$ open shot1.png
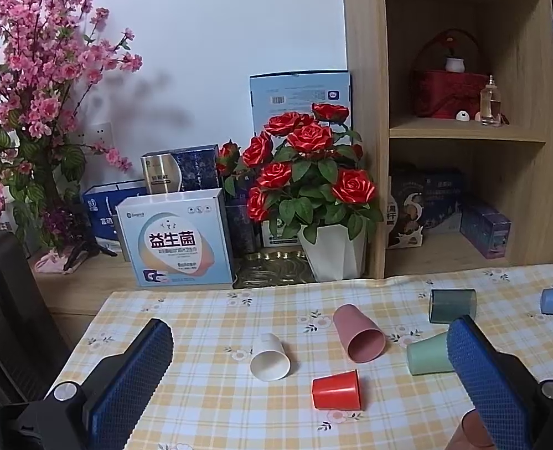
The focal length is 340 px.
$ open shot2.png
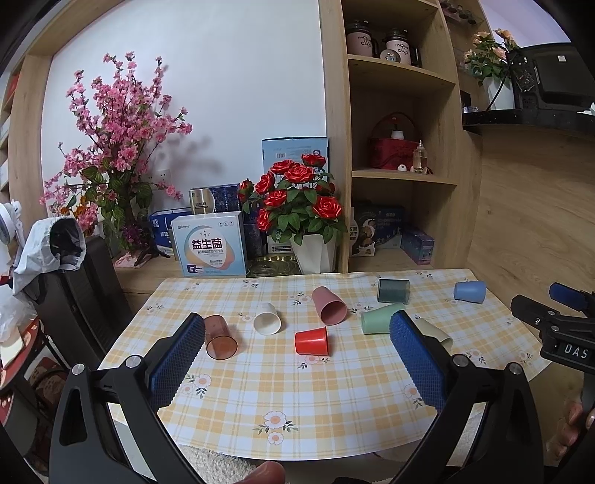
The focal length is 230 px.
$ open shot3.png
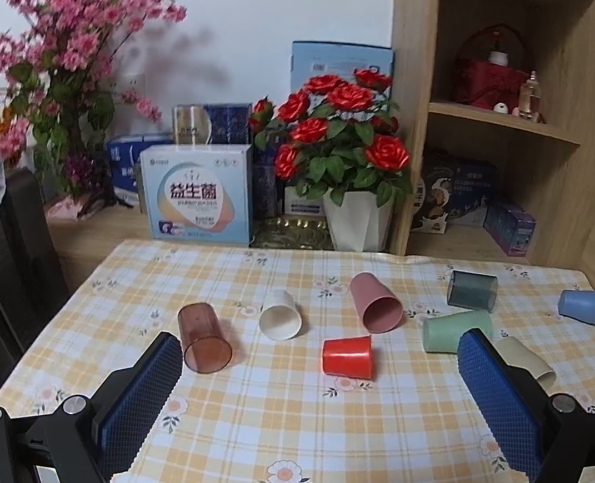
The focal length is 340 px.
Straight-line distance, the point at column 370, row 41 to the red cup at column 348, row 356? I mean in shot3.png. 85.1 centimeters
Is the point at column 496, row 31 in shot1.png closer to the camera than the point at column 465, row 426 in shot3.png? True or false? false
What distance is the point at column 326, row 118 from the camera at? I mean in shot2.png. 89.1 centimeters
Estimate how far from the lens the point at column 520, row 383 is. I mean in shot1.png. 6.4 centimeters
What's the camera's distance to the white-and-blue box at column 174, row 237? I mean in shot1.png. 82.8 centimeters
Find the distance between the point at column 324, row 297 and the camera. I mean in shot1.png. 73.4 centimeters
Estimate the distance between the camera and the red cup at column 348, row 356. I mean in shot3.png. 43.9 centimeters
